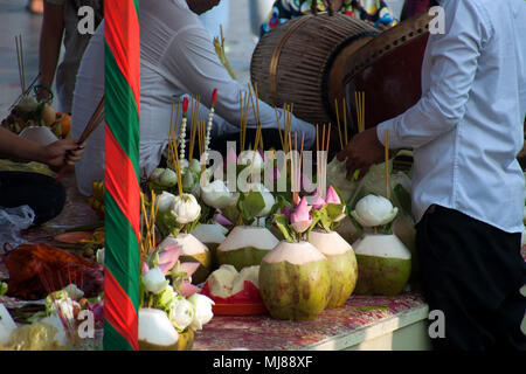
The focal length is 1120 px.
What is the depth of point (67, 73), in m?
3.954
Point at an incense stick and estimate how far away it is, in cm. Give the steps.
Location: (387, 160)
Edges: (386, 129), (387, 198)
Apparent span = sqrt((387 - 386)^2 + (198 - 129)^2) = 69 px
Physical span: about 15.2 cm
Depth = focal length * physical span / apparent span = 1120 * 15.2 / 69 = 246.7 cm
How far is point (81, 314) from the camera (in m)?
2.102
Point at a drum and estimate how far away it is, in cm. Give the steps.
Location: (308, 62)
Edges: (263, 99), (359, 20)
Apparent span = sqrt((359 - 263)^2 + (99 - 20)^2) = 124 px
Physical span: about 38.5 cm
Depth = focal length * physical span / apparent span = 1120 * 38.5 / 124 = 347.7 cm
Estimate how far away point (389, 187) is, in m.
2.562
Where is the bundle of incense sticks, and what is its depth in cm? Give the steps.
Location: (296, 166)
Edges: (296, 132), (296, 205)
Apparent span = 205 - 132 = 73 px
Physical span: about 15.8 cm
Depth = focal length * physical span / apparent span = 1120 * 15.8 / 73 = 242.4 cm
